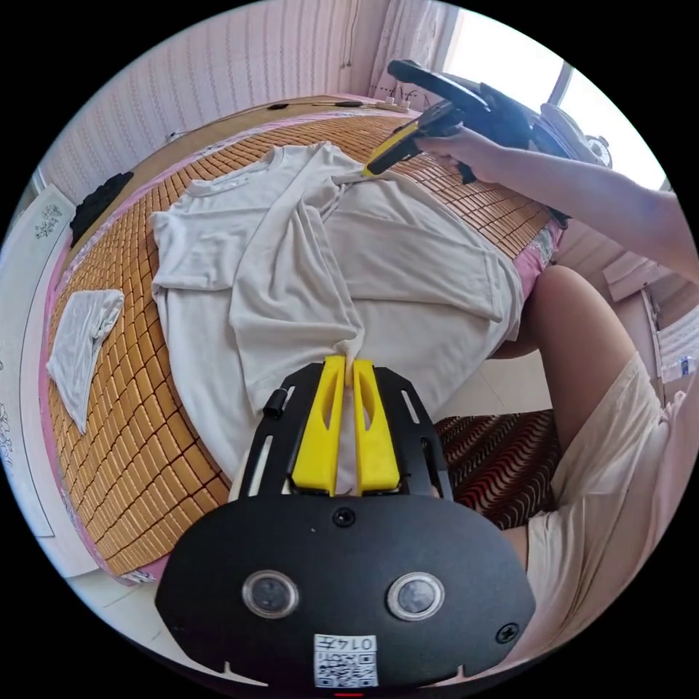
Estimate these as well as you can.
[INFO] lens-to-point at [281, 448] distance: 68mm
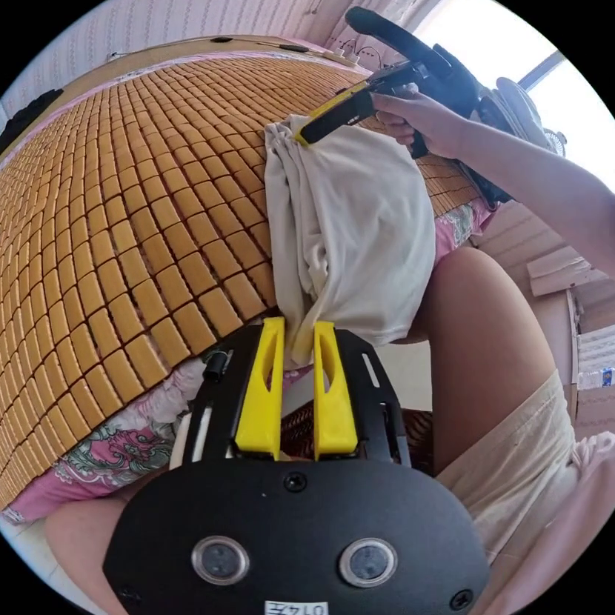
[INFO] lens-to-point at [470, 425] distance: 195mm
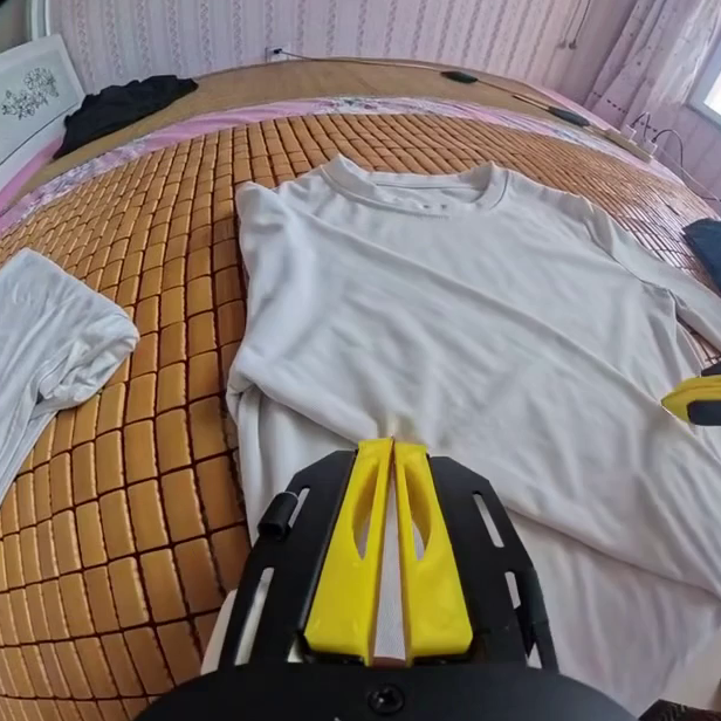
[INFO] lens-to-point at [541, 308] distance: 287mm
